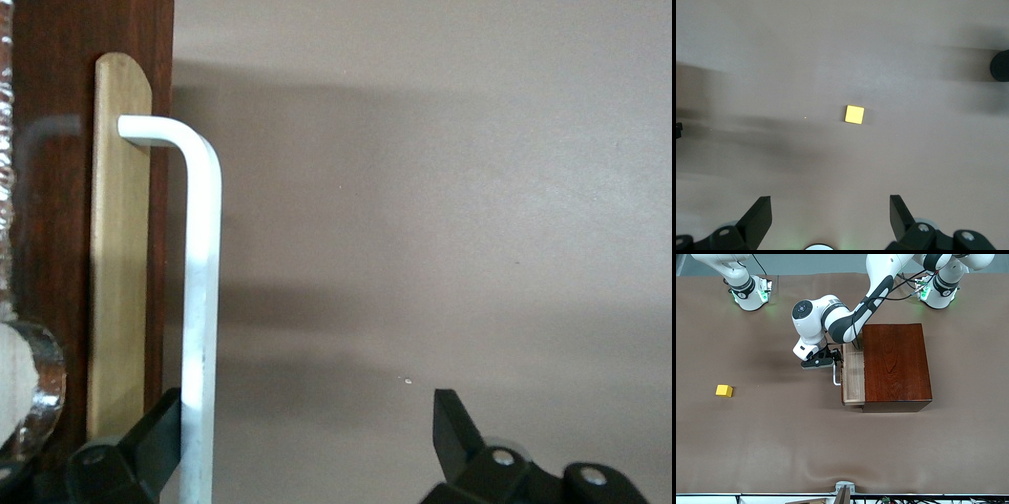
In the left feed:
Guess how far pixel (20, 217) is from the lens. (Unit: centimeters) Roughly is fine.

11

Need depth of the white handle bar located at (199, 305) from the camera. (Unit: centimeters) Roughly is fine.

13

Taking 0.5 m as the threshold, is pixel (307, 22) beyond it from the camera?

nope

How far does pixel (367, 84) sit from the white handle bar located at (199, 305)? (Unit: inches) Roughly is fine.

8

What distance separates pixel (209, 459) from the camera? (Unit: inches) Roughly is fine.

5

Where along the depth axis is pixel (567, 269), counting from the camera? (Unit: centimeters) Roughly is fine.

26

